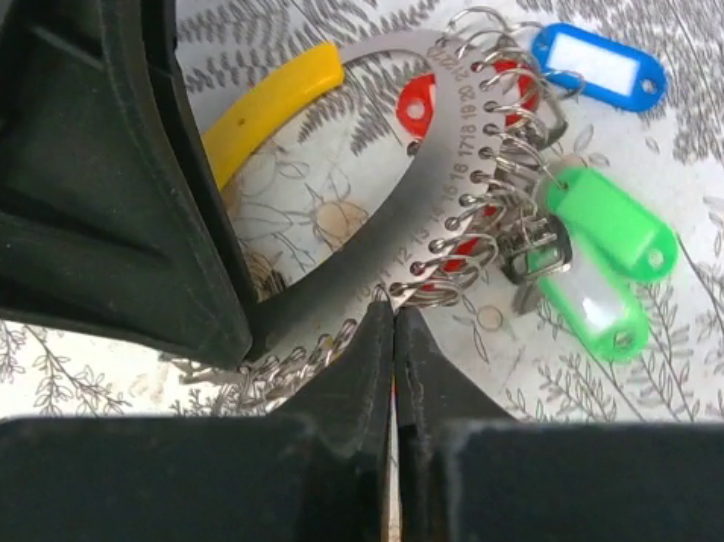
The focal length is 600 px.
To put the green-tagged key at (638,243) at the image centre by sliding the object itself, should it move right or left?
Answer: left
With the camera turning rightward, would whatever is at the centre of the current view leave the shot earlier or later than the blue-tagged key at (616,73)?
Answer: earlier
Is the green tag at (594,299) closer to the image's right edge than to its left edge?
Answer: yes
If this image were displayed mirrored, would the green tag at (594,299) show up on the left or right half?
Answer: left
